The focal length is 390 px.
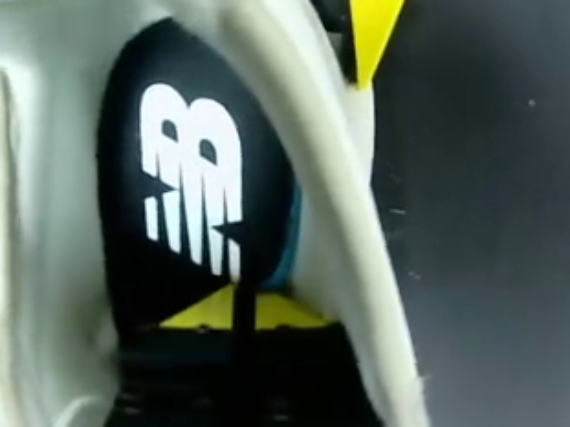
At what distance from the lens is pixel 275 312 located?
0.323 feet

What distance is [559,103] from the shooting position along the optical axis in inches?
4.63

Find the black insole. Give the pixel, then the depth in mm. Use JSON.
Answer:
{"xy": [195, 175], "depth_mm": 105}

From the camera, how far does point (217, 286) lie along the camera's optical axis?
0.374 ft

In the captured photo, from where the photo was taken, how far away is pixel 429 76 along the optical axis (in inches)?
4.90

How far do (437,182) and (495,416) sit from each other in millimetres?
114

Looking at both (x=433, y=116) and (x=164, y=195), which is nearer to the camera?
(x=164, y=195)

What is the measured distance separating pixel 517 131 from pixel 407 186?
0.048 m

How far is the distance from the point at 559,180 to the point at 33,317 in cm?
17.3

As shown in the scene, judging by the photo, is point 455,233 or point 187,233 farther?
point 455,233

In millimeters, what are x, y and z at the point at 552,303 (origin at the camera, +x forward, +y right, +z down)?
(129, 111, 42)

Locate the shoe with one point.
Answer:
(13, 175)

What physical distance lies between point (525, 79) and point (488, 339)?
0.101 metres

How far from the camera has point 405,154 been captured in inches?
5.12

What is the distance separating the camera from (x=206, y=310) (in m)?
0.096

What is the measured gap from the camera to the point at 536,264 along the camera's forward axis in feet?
0.420

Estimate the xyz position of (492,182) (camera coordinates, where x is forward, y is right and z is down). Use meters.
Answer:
(0.127, 0.076, -0.008)

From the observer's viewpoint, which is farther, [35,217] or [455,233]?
[455,233]

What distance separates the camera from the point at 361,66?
9.6 cm
